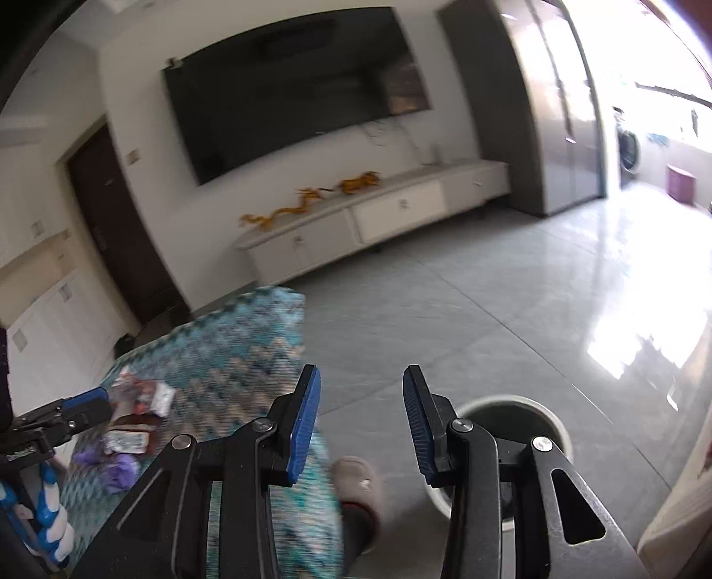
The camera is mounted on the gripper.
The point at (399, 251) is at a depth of 5.4 feet.
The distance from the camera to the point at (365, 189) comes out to 5.0 feet.
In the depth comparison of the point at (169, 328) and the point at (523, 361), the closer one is the point at (523, 361).
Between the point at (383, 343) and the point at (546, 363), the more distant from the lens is the point at (383, 343).
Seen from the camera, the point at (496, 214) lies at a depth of 5.7 feet.
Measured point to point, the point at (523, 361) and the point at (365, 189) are 4.1 feet apart.
